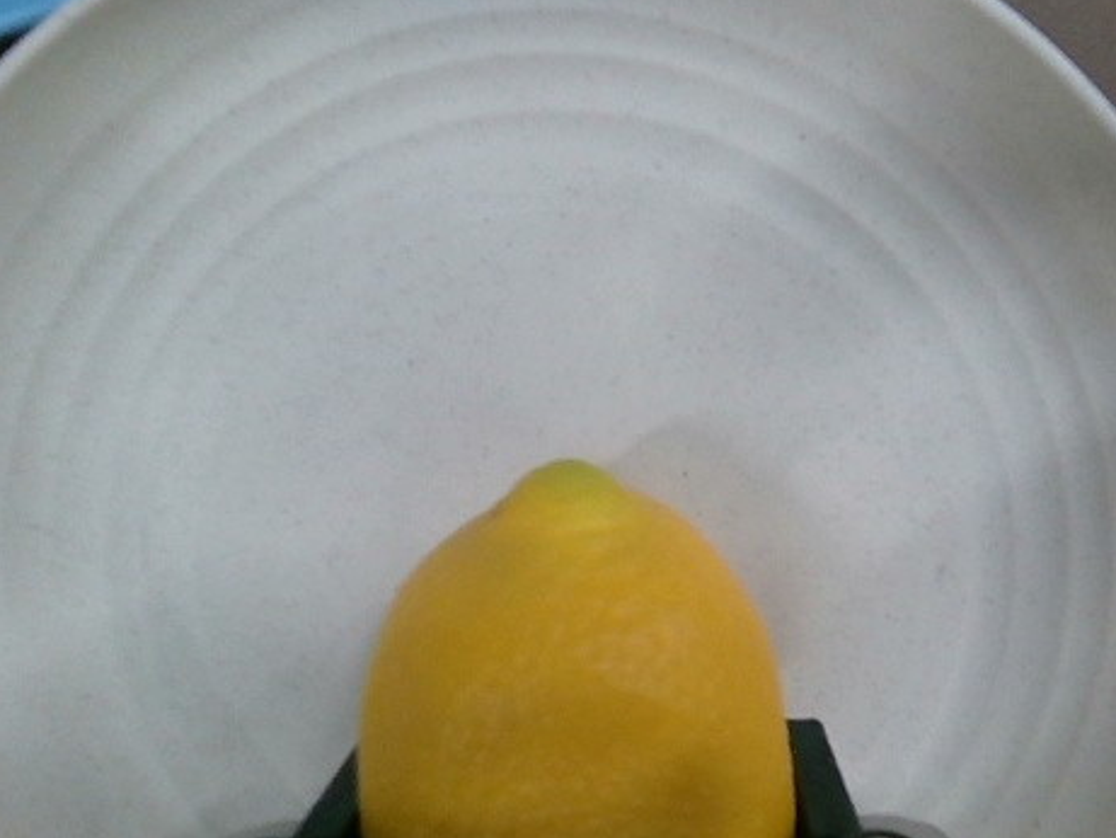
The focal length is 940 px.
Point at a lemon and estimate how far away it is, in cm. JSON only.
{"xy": [579, 807], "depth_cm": 11.1}
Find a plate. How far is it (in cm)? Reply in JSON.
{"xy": [466, 165], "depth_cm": 15.1}
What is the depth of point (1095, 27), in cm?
16.1
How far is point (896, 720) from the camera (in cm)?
16.3
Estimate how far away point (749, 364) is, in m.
0.153
